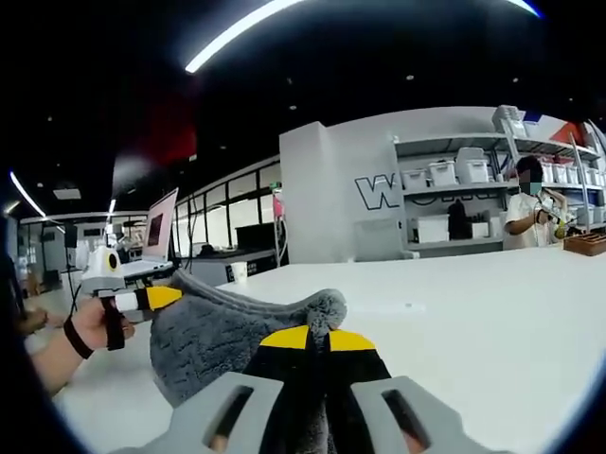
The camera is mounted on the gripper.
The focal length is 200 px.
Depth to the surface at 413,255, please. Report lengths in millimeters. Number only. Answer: 1480
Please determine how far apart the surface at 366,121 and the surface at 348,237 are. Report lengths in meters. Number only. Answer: 1.754
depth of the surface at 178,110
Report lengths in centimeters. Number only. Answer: 45.9
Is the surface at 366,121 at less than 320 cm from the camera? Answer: yes
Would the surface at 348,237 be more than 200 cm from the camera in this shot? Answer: yes
